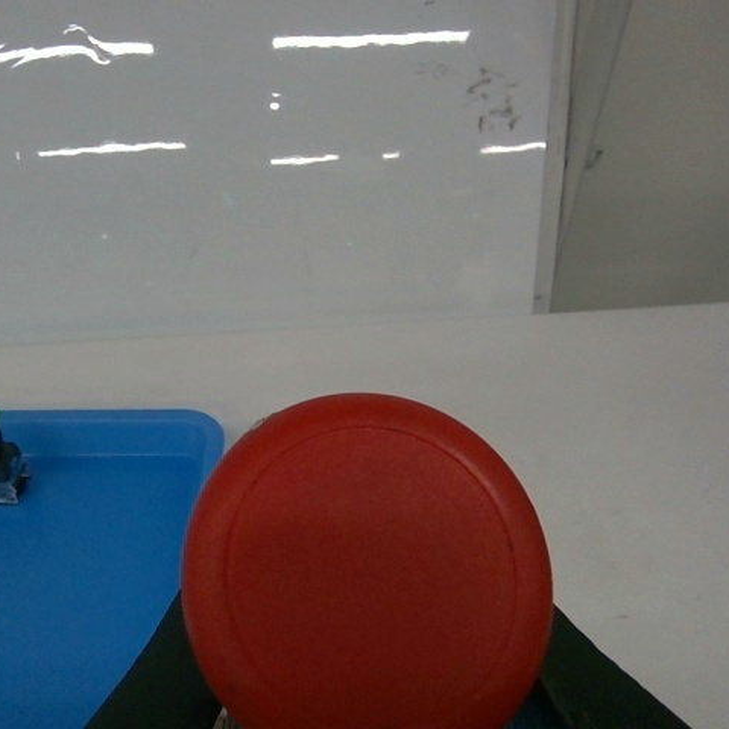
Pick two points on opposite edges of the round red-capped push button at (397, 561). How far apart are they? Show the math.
True span ≈ 3.8 cm
Endpoints: (184, 561), (547, 561)
Span in pixels = 547 - 184 = 363 px
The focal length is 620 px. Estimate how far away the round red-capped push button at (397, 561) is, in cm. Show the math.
Depth = focal length * true span / span in pixels = 620 * 3.8 / 363 = 6.5 cm
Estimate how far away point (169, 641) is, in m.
0.068
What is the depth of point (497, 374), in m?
0.566
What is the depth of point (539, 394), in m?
0.544
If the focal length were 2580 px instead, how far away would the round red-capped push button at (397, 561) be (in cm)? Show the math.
Depth = focal length * true span / span in pixels = 2580 * 3.8 / 363 = 27.0 cm
